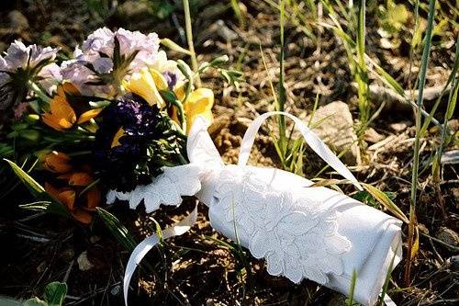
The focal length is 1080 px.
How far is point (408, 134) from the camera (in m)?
0.85
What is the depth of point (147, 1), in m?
0.98
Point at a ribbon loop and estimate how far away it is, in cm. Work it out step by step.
Pixel: (307, 139)
Endpoints: (247, 129), (361, 186)
Span in pixels = sqrt((361 - 247)**2 + (186 - 129)**2) = 127 px
Actual span ~ 8.4 cm
Distance = focal length * actual span / span in pixels = 1080 * 8.4 / 127 = 71.4 cm
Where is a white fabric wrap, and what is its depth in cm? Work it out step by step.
Pixel: (284, 214)
Endpoints: (165, 170), (394, 264)
Span in pixels = sqrt((394 - 165)**2 + (264 - 170)**2) = 248 px
Actual span ~ 15.7 cm
Distance = focal length * actual span / span in pixels = 1080 * 15.7 / 248 = 68.4 cm
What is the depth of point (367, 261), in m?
0.67
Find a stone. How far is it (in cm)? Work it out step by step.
Pixel: (337, 130)
Endpoints: (322, 107), (356, 163)
Span in pixels = sqrt((356 - 322)**2 + (163 - 107)**2) = 66 px
Actual span ~ 5.0 cm
Distance = focal length * actual span / span in pixels = 1080 * 5.0 / 66 = 81.8 cm
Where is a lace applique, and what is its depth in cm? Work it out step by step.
Pixel: (283, 227)
Endpoints: (218, 181), (342, 272)
Span in pixels = sqrt((342 - 218)**2 + (272 - 181)**2) = 154 px
Actual span ~ 9.8 cm
Distance = focal length * actual span / span in pixels = 1080 * 9.8 / 154 = 68.7 cm
